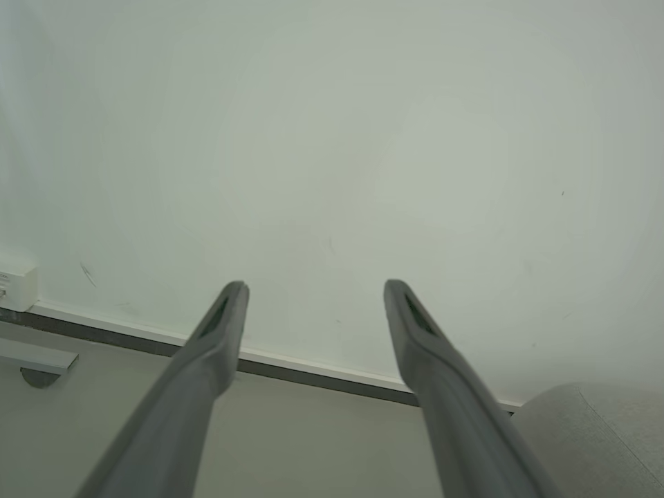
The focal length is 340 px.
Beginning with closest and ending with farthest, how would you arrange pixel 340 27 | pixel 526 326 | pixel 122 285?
pixel 340 27
pixel 122 285
pixel 526 326

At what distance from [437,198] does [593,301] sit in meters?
0.478

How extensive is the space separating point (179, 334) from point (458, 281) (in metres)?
0.630

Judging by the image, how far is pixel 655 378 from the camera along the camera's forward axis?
0.924 meters

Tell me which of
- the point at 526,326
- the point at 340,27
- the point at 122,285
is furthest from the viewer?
the point at 526,326

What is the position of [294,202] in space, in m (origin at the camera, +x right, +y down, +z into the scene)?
(-0.071, -0.089, 0.645)

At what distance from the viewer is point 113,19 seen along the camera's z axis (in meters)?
0.505

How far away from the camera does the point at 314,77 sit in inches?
22.35

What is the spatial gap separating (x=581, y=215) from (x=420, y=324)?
79.4 cm

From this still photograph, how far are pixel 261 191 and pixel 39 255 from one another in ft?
1.579

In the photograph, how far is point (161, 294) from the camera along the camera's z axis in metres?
0.693

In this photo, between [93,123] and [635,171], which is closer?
[93,123]

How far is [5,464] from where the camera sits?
0.449 meters

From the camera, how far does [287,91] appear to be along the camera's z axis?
0.572 metres

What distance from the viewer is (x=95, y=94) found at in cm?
54.1

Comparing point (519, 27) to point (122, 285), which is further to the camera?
point (122, 285)

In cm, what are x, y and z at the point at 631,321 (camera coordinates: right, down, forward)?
(73.1, 17.8, 83.3)

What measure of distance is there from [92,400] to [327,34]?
2.576ft

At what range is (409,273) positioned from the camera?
727 millimetres

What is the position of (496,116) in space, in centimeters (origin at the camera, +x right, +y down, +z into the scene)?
(29.2, -23.5, 62.0)

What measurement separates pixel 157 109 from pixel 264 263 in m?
0.337

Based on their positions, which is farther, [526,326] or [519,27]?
[526,326]

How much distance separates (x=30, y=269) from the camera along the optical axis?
62.3cm
